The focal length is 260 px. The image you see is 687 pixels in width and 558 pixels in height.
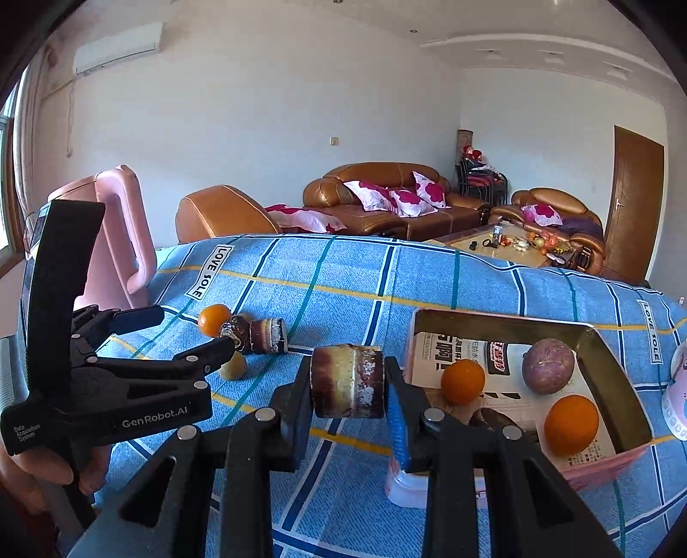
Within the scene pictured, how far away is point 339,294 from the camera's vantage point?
29.3 cm

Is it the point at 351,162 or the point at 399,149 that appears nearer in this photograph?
the point at 351,162

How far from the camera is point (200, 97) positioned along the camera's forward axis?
57.50 inches

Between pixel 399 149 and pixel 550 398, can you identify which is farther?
pixel 399 149

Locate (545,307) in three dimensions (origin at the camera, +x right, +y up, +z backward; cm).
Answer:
(22.5, -1.4, -23.7)

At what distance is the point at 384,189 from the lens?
2312 mm

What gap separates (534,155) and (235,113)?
3.942 m

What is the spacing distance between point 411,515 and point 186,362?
0.526ft

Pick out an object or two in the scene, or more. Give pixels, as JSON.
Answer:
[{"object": "pink kettle", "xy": [120, 241]}, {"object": "box", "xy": [610, 356]}]

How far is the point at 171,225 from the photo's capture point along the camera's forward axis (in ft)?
5.901

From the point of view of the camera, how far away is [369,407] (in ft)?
0.327

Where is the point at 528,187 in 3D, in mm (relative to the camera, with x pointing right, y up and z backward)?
(2752, 1630, -3034)

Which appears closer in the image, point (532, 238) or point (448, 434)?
point (448, 434)

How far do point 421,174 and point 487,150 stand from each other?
5.347ft

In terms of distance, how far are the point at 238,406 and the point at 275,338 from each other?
0.070 metres

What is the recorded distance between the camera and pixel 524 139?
2.778 meters

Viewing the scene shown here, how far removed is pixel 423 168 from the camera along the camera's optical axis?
2.993 metres

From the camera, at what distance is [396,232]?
2039 mm
